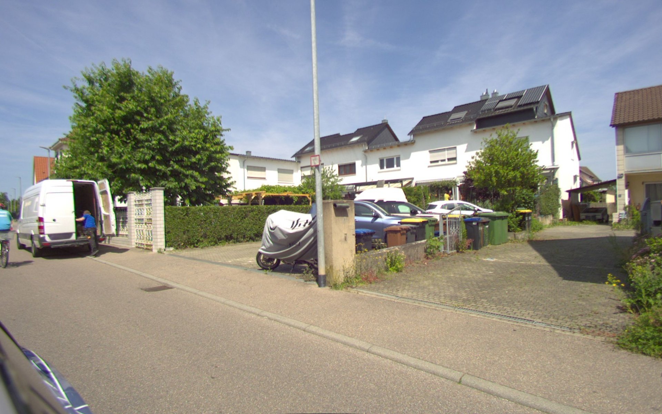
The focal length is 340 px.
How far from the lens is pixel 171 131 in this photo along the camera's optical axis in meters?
16.0

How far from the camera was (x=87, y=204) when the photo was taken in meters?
13.8

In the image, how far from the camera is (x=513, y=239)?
481 inches

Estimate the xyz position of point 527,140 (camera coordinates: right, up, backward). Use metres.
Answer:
(7.56, 2.36, -12.89)

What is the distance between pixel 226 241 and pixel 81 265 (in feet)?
17.2

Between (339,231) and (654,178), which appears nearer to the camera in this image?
(339,231)

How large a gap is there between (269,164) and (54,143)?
18.8 metres

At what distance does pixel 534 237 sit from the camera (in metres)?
12.9

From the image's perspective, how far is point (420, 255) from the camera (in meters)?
8.77

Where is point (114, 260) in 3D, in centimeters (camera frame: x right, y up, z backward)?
(-647, -164, -1054)

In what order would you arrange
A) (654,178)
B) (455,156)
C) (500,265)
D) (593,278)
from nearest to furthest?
(593,278), (500,265), (654,178), (455,156)

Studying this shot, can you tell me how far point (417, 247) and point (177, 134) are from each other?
471 inches

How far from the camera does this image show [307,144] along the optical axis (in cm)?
4218

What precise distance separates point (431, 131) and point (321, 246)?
24.5 meters

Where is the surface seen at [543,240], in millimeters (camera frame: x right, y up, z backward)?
(7737, -1186, -12201)

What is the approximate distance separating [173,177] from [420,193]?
1508 centimetres

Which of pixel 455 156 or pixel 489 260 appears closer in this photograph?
pixel 489 260

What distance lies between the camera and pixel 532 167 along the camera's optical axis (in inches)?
469

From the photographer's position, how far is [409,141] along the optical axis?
2993cm

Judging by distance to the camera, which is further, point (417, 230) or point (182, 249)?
point (182, 249)

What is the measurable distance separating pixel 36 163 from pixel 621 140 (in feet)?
218

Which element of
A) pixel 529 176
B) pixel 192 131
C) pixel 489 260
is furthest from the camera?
pixel 192 131

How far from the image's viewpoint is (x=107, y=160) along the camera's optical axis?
1498cm
